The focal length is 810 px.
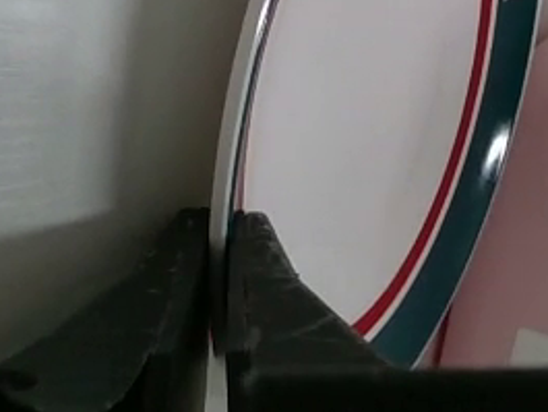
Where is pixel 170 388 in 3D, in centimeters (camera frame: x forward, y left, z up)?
(8.3, 1.0, -1.8)

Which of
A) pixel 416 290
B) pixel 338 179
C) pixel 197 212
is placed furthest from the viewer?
pixel 416 290

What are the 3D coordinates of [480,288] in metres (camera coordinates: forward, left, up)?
(0.329, -0.082, -0.032)

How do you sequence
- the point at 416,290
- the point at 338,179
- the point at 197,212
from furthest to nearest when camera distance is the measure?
the point at 416,290
the point at 338,179
the point at 197,212

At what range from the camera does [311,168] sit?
0.165 metres

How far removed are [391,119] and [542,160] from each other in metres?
0.132

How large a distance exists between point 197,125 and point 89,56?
1.18 inches

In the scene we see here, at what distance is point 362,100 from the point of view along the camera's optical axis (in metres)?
0.178

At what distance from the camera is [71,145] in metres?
0.109

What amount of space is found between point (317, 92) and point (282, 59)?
1.8cm

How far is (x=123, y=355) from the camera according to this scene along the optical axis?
83 mm

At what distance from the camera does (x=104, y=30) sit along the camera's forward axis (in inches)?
4.22

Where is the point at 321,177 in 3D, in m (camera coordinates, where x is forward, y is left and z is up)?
(0.171, -0.010, 0.006)

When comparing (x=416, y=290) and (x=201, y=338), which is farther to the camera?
(x=416, y=290)

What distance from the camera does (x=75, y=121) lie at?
0.108 meters

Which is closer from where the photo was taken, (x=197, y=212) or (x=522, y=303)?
(x=197, y=212)

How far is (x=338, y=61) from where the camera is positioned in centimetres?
16.1

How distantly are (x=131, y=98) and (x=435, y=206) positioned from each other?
14.3 cm

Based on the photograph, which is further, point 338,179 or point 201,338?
point 338,179

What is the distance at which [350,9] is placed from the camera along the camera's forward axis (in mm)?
159

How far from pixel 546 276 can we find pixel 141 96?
23.3cm

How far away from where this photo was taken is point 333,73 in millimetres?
161

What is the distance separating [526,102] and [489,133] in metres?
0.067
